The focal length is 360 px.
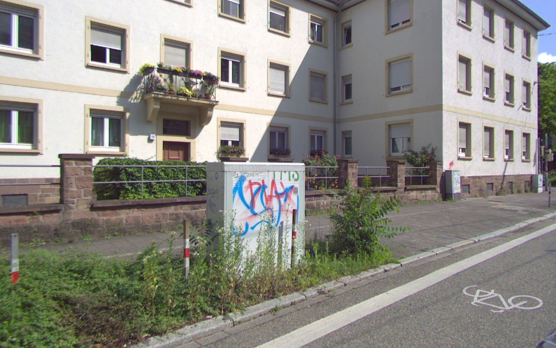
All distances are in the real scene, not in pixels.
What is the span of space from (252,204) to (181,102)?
1047 cm

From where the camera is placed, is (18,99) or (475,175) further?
(475,175)

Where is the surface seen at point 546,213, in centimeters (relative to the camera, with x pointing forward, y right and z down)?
(1269, 915, 130)

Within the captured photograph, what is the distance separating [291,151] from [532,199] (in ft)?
37.5

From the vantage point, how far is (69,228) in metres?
6.67

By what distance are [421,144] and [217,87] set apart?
9534mm

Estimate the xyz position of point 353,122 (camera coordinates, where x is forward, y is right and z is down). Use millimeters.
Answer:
(19597, 4094, -2684)

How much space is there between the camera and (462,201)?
15.1 m

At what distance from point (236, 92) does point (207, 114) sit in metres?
2.27

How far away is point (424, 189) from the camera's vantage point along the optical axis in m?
14.8

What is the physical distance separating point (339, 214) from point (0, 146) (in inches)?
427

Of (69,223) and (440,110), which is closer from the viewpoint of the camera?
(69,223)

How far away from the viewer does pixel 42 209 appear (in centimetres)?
642

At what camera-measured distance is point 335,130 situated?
20.2m

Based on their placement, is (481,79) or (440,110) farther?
(481,79)

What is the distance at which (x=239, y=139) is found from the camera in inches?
647

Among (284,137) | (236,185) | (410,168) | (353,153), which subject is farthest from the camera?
(353,153)

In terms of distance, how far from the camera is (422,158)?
15.9 meters

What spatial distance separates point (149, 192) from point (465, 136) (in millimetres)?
15066

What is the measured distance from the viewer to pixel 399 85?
20875mm

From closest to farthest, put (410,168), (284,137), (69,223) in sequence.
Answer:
(69,223)
(410,168)
(284,137)

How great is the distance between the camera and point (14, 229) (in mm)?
6151

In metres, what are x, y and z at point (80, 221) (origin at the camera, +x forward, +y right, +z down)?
(6.79, -3.80, 0.87)
